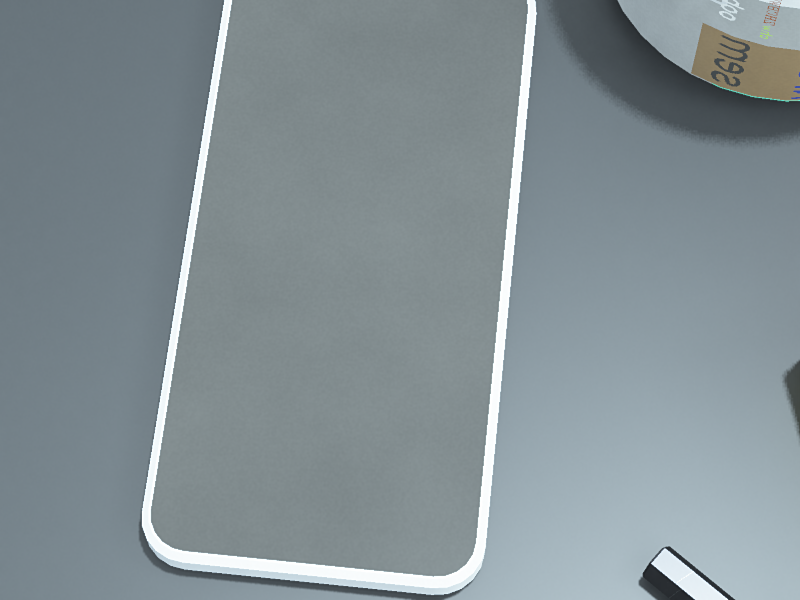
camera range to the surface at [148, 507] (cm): 47.8
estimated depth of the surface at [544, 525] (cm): 48.4
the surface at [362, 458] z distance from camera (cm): 48.2
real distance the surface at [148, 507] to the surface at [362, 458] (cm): 4.7
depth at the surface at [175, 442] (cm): 48.3
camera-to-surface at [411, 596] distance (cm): 47.8
